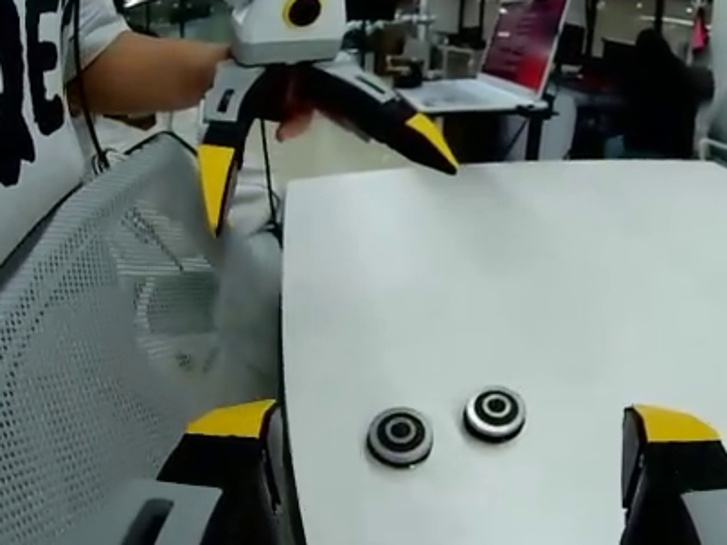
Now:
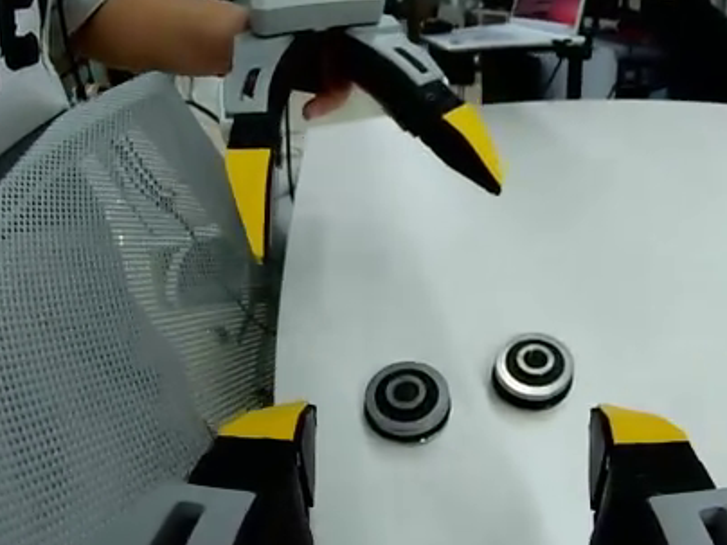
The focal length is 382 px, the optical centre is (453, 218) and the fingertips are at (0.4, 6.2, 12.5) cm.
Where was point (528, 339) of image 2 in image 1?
[490, 390]
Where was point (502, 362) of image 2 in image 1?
[471, 407]
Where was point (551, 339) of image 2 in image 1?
[508, 390]
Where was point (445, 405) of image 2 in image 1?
[429, 440]
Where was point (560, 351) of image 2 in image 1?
[515, 399]
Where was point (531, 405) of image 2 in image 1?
[494, 440]
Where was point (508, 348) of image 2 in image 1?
[475, 396]
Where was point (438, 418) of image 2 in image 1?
[424, 450]
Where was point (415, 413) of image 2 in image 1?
[407, 446]
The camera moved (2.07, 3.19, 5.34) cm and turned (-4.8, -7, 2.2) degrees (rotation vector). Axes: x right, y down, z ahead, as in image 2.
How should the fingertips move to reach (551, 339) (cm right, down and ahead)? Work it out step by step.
Same point in image 1: (508, 390)
Lens distortion: too large to triangulate
Depth by eye ≈ 19.7 cm
Right of the camera ≈ 5.4 cm
Down from the camera ≈ 6.6 cm
Offset = (right, down, depth) - fingertips = (5.4, 6.6, 19.7) - (0.4, 6.2, 12.5) = (5.0, 0.4, 7.2) cm
Would closing now pinch that exact spot? no
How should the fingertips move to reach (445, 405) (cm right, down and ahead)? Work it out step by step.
Same point in image 1: (429, 440)
Lens distortion: large, but it mostly cancels out here
Without the rotation = (429, 440) rotated by (4.8, 7, -2.2) degrees = (483, 399)
Disparity in x = 483 - 445 = 38 px
Pixels from centre = 483 - 453 = 30 px
Depth = (focal length · move right - pixels from centre · move ahead) / disparity = (382 · 2.07 - 30 · 5.34) / 38 = (790.74 - 160.2) / 38 = 630.54 / 38 = 16.6 cm
Right of the camera ≈ -0.4 cm
Down from the camera ≈ 8.9 cm
Offset = (right, down, depth) - fingertips = (-0.4, 8.9, 16.6) - (0.4, 6.2, 12.5) = (-0.8, 2.7, 4.1) cm
Would closing now pinch that exact spot? no
